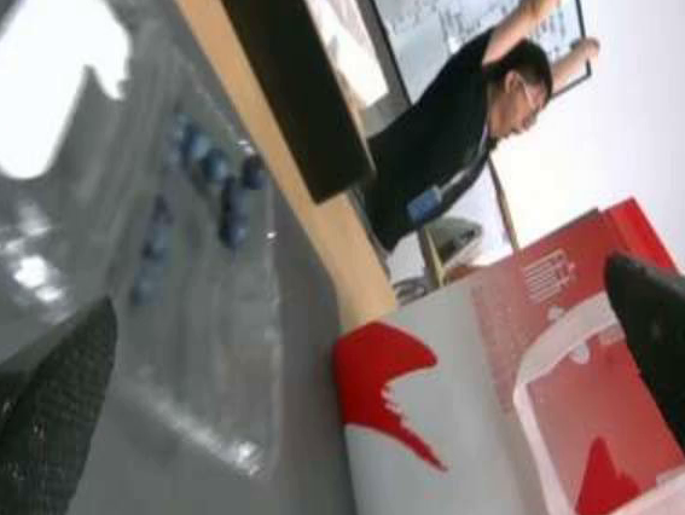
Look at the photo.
How much farther the spot at pixel (195,131) is than the spot at pixel (52,197) from the camera: 6.4 inches.
The lid at (36,87) sits 10.5 inches from the camera.
In camera coordinates, the spot at pixel (613,121) has a depth of 123.5 inches.
For the spot at pixel (143,403) versus the spot at pixel (592,102), the deeper object is the spot at pixel (592,102).
